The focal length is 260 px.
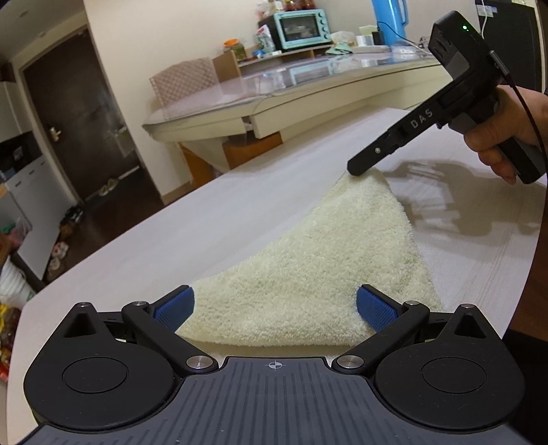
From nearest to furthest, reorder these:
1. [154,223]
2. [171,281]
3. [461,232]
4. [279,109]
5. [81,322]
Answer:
[81,322] < [461,232] < [171,281] < [154,223] < [279,109]

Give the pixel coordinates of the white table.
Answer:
(212, 223)

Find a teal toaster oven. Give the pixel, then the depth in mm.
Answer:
(301, 27), 1450 mm

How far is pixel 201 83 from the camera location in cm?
146.3

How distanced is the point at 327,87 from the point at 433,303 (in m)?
0.406

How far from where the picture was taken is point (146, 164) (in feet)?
5.429

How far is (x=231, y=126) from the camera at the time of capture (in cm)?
38.8

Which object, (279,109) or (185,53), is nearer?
(279,109)

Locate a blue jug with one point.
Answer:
[390, 17]

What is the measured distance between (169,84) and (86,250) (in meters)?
1.445

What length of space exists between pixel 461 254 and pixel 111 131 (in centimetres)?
330.7

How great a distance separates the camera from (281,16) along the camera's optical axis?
1.320m

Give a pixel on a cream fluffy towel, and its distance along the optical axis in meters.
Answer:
(318, 259), 0.180 meters

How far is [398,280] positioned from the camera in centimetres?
14.7

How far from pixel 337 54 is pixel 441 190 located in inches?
41.93

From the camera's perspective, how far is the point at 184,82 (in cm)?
139.9

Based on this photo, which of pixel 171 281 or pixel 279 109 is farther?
pixel 279 109

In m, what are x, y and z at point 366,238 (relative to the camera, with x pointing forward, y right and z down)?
(0.181, 0.068, 0.009)

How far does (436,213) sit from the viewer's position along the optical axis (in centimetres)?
20.3

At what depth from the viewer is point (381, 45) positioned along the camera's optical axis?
80.8cm

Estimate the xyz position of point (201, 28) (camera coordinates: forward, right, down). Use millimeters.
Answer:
(1342, -513, -1387)

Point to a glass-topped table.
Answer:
(308, 99)
